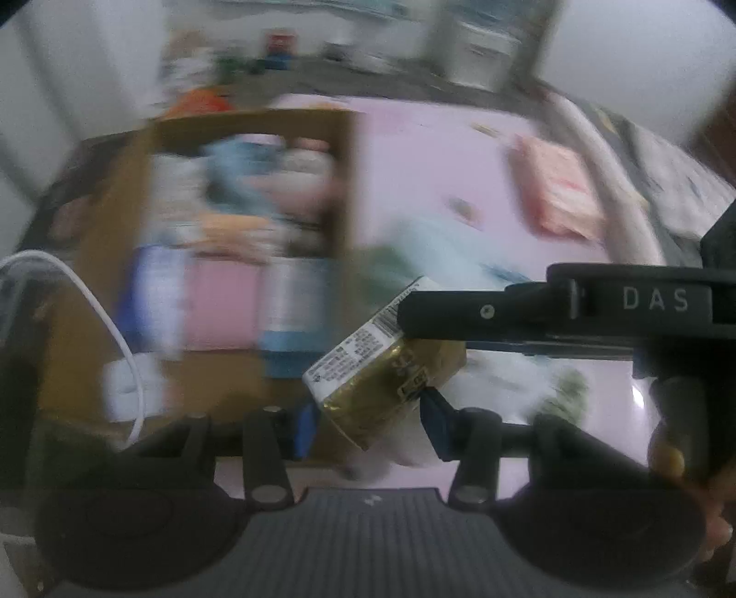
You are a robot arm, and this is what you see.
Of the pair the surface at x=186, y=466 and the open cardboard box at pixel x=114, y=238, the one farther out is the open cardboard box at pixel x=114, y=238.
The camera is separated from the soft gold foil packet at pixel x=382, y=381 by 13 cm.
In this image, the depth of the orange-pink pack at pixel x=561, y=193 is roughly 45 cm.
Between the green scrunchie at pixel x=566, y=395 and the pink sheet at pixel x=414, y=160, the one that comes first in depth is the green scrunchie.
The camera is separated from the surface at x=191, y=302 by 33 cm.
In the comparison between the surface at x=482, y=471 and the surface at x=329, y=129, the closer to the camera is the surface at x=482, y=471.
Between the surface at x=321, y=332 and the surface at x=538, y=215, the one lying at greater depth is the surface at x=538, y=215.
